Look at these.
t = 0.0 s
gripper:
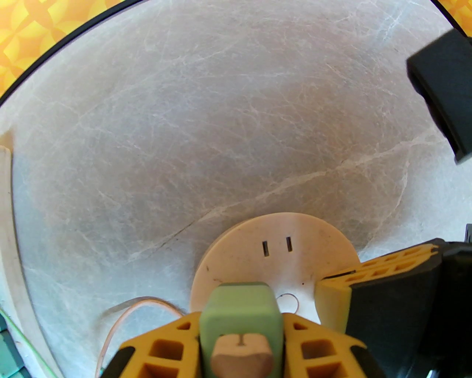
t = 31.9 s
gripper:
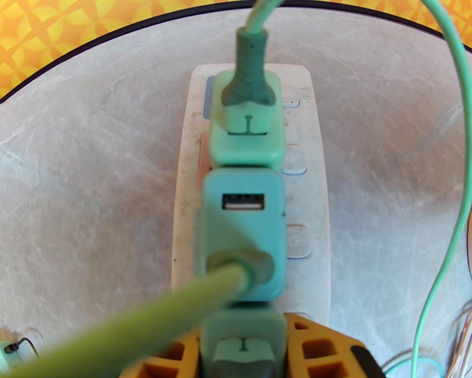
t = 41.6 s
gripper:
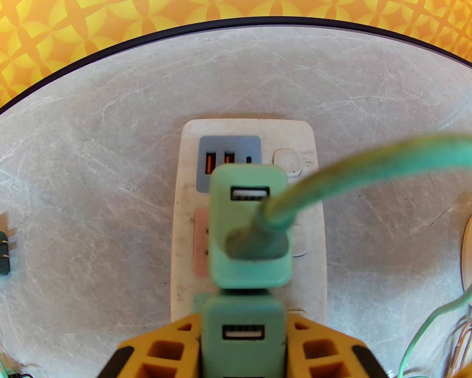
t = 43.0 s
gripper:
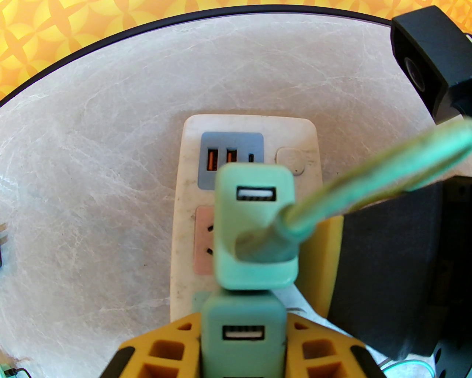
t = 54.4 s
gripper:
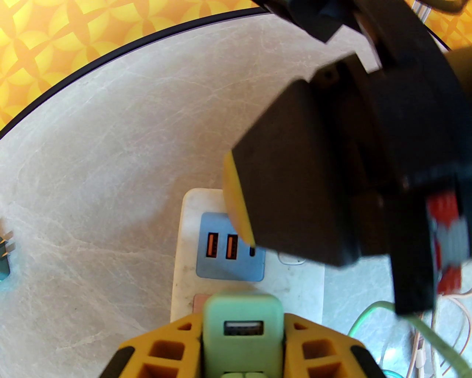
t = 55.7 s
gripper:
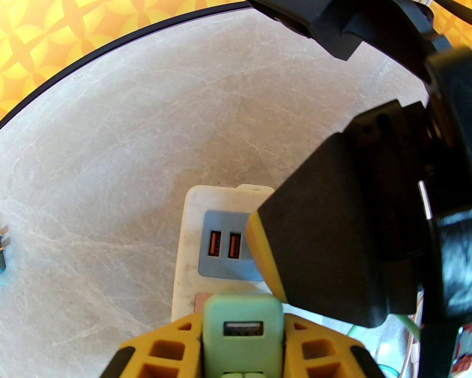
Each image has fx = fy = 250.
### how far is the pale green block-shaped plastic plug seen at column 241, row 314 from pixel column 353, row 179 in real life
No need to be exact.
2 inches

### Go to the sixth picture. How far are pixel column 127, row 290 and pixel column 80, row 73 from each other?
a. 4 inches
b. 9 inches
b.

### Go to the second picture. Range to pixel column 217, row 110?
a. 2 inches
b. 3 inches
b.

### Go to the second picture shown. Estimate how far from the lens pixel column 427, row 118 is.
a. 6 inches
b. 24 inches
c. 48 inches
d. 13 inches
a.

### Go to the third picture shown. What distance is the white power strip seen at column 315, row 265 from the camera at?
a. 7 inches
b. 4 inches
b.

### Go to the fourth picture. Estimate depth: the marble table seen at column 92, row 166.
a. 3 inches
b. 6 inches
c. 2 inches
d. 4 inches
b.

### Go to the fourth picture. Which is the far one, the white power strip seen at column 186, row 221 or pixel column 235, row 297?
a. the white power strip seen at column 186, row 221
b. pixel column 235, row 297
a.

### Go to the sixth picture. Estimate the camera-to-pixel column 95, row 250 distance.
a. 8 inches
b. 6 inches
b.

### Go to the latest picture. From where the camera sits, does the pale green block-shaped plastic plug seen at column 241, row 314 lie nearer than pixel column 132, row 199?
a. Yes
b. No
a.

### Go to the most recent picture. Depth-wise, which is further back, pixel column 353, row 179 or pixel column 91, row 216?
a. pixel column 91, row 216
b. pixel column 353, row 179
a.

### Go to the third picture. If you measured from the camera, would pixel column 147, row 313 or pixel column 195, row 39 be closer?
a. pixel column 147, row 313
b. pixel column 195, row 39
a.

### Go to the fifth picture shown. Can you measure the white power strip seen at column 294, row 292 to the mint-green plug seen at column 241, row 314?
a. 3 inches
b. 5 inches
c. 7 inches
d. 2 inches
d.

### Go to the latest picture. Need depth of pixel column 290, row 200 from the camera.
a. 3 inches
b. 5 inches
a.

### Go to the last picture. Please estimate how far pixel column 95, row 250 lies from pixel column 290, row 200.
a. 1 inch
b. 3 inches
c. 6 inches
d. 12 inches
c.

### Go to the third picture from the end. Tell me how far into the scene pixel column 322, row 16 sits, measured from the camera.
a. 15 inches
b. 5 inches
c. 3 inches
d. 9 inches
d.

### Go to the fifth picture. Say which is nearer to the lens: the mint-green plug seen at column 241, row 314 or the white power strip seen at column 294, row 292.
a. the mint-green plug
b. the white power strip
a.

